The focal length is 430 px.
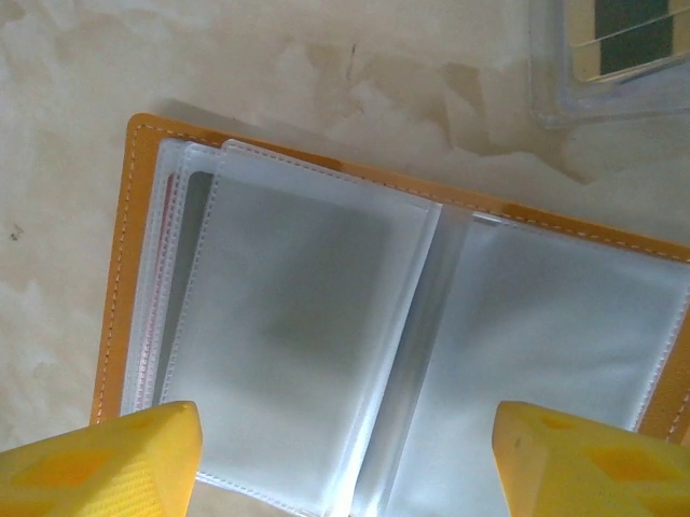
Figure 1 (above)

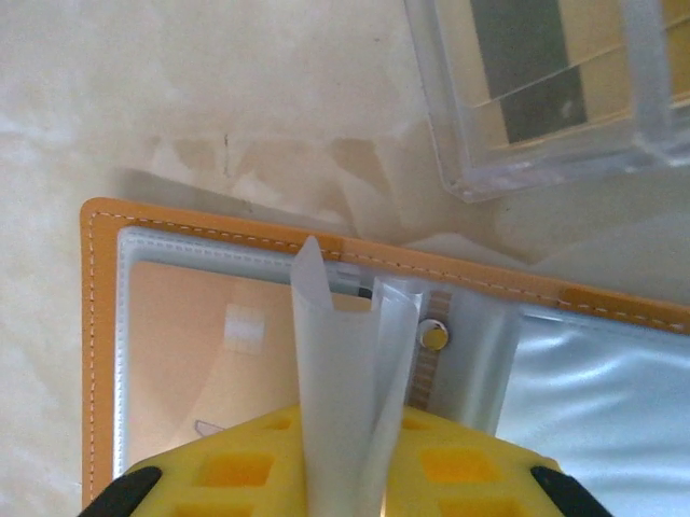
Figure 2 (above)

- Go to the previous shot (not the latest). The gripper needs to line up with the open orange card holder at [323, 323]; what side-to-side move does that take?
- 0.6 centimeters left
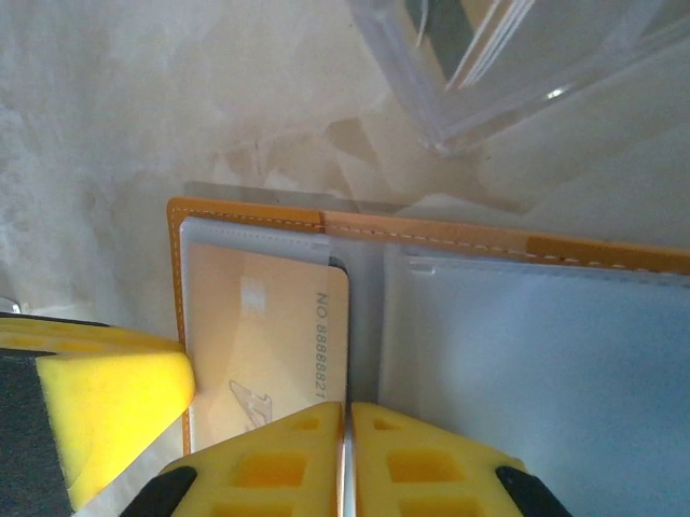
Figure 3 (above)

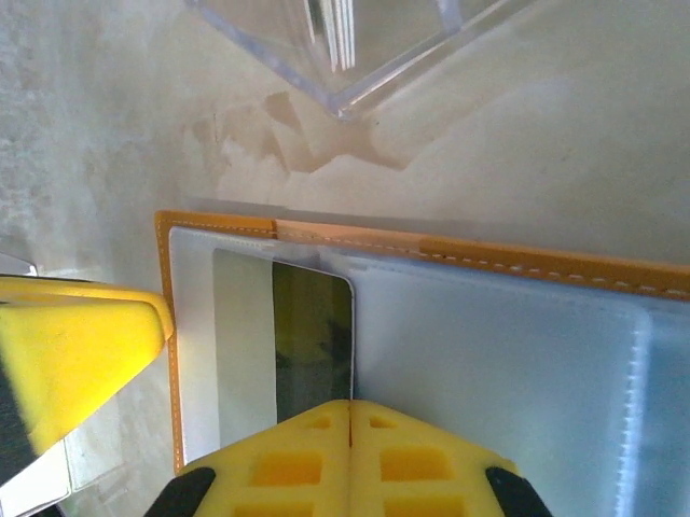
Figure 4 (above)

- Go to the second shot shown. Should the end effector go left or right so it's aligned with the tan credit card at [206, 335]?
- Left
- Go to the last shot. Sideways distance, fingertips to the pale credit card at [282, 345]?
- 1.7 centimeters left
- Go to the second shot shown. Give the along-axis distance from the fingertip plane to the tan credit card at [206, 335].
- 0.8 centimeters
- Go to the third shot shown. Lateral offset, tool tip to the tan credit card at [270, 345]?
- 1.9 centimeters left
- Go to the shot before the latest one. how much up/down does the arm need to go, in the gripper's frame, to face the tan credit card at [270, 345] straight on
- 0.9 centimeters up
